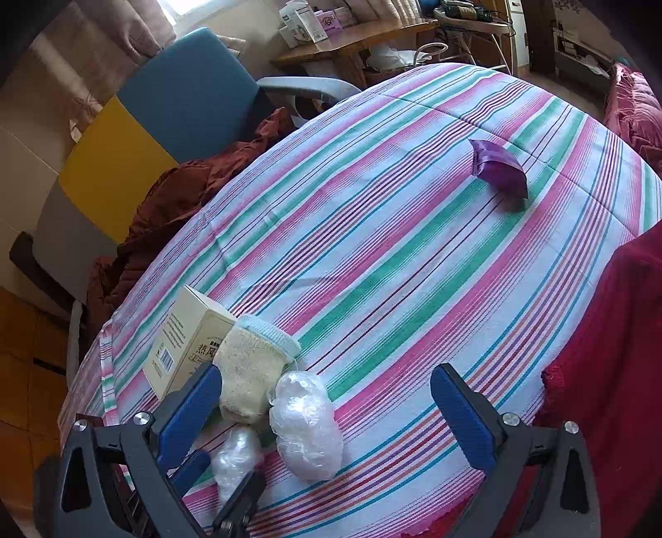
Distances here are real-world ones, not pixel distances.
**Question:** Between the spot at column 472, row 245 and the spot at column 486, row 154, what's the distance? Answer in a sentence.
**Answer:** Between the spot at column 472, row 245 and the spot at column 486, row 154, the distance is 3.3 inches.

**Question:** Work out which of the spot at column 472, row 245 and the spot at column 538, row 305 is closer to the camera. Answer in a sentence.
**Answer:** Weighing the spot at column 472, row 245 against the spot at column 538, row 305 for camera distance, the nearer is the spot at column 538, row 305.

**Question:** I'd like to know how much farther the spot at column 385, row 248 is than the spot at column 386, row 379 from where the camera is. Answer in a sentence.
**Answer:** The front-to-back separation from the spot at column 386, row 379 back to the spot at column 385, row 248 is 1.6 inches.

